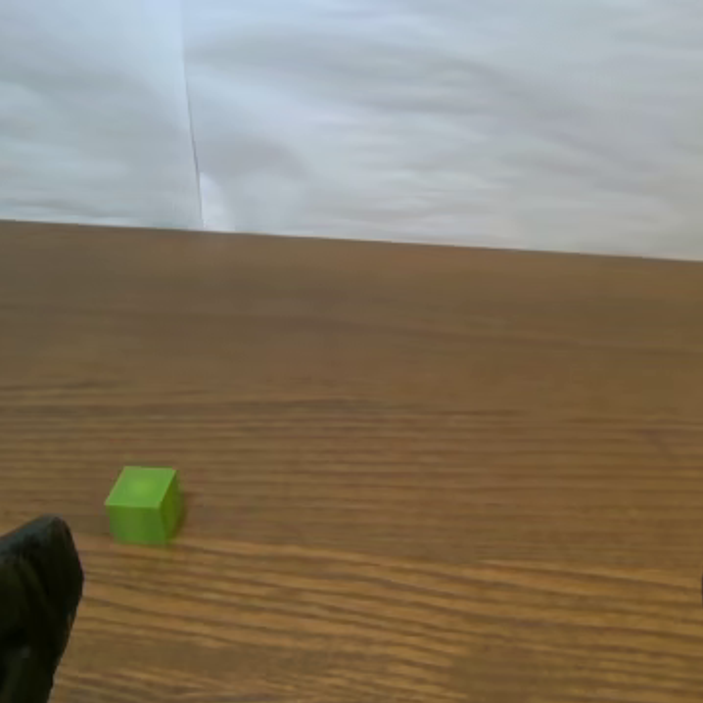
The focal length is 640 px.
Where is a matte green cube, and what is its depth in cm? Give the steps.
Position in the image: (145, 500)
Edges: (106, 505), (181, 505)
Size in the image = 181 − 106 = 75 px
Actual size ≈ 3.5 cm
Depth = focal length × actual size / size in the image = 640 × 3.5 / 75 = 29.9 cm
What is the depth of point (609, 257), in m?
0.643
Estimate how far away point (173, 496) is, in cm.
31.9
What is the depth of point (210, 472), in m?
0.359
